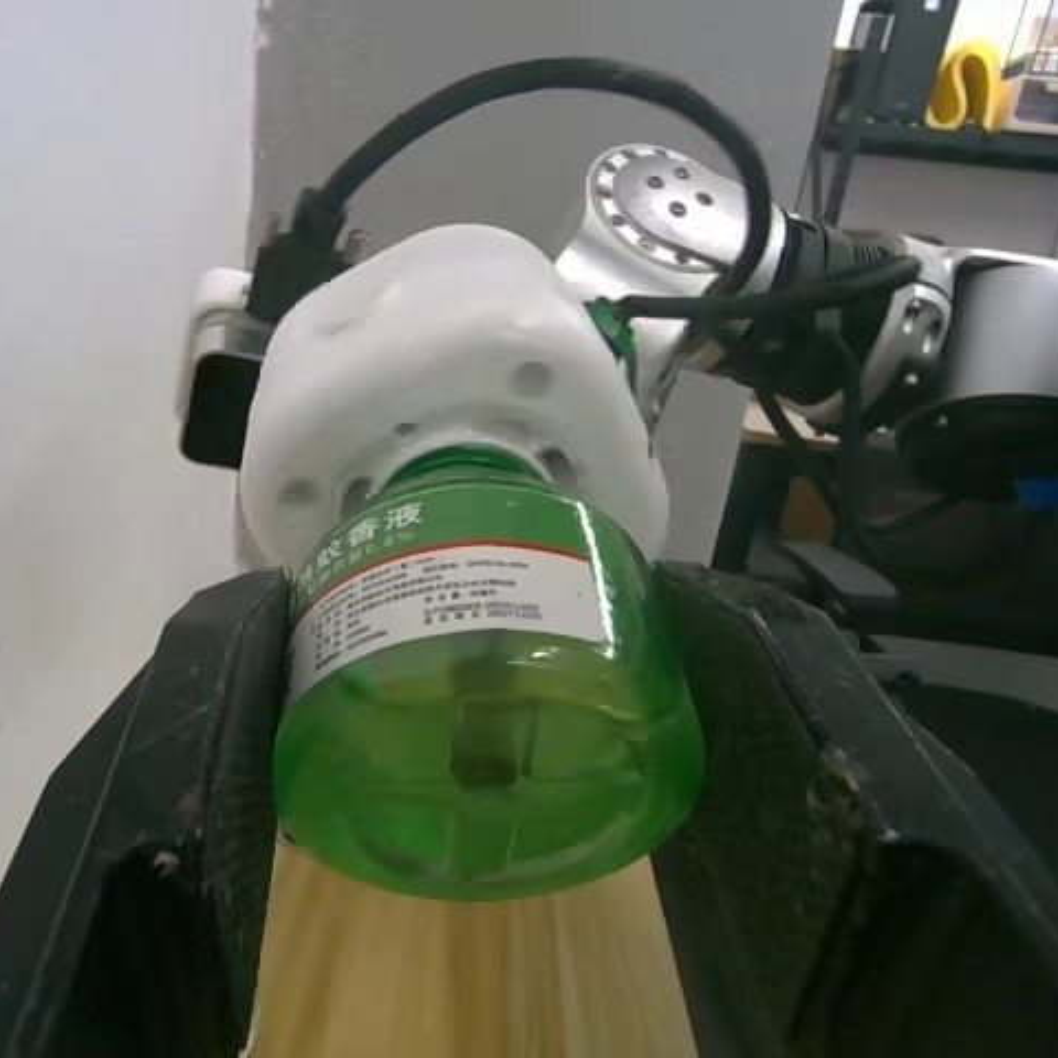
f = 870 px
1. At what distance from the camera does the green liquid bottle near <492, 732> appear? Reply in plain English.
Along the camera's viewing axis, the green liquid bottle near <492, 732> is 7.2 centimeters out.
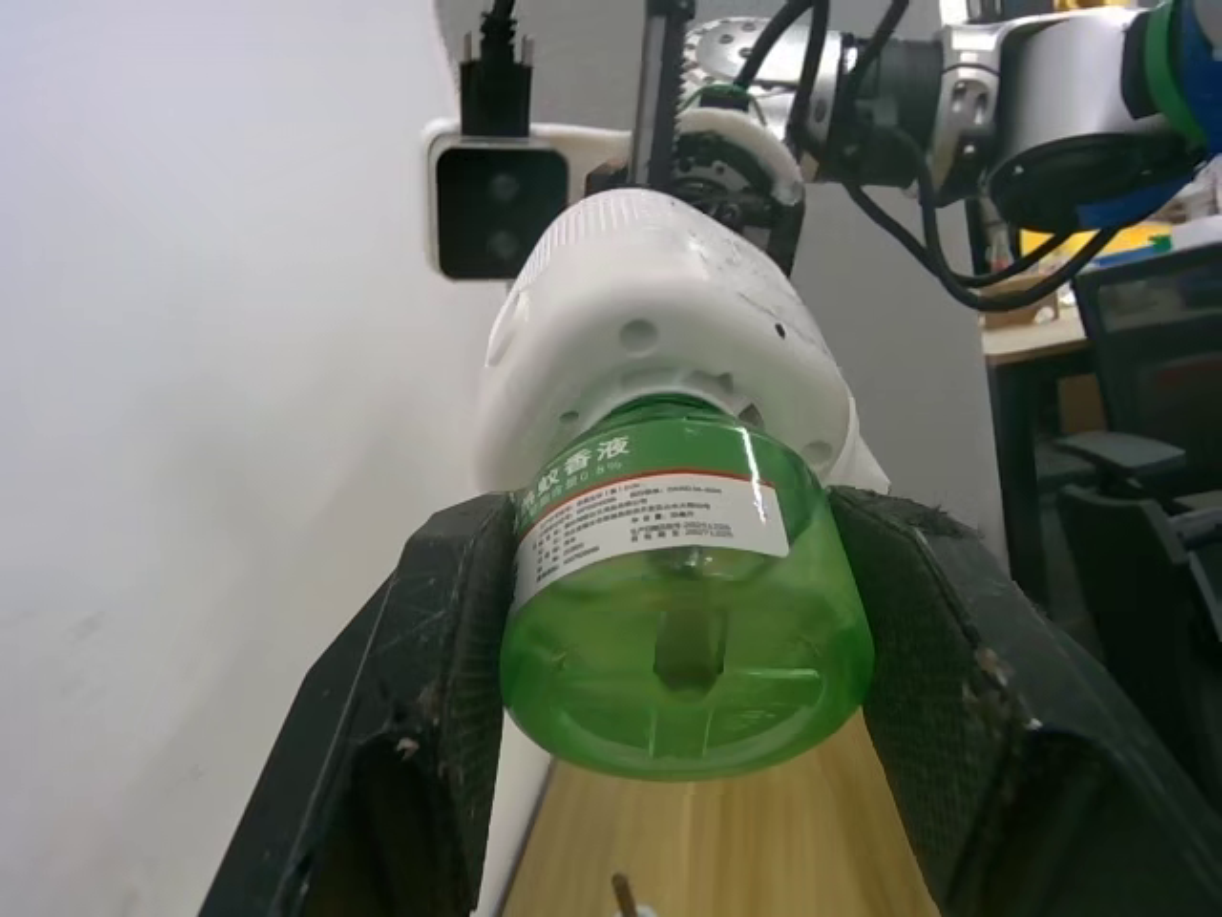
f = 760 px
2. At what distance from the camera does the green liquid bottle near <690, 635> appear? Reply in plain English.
Along the camera's viewing axis, the green liquid bottle near <690, 635> is 7.7 centimeters out.
